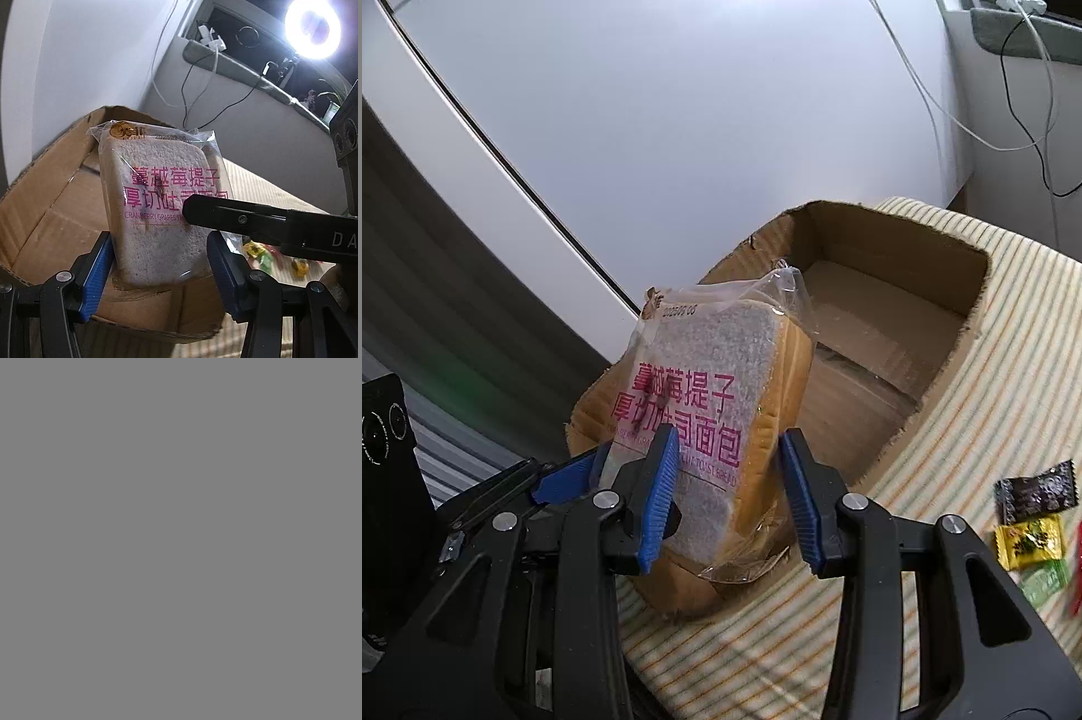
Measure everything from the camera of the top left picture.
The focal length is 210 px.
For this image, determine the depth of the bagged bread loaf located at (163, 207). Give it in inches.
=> Somewhere near 5.0in.
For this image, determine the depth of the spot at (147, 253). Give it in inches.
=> Somewhere near 4.3in.
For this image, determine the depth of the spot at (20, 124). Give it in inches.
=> Somewhere near 4.3in.
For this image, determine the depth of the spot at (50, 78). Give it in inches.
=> Somewhere near 5.1in.
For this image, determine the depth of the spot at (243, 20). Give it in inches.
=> Somewhere near 42.2in.
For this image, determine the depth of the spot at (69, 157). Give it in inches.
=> Somewhere near 8.1in.
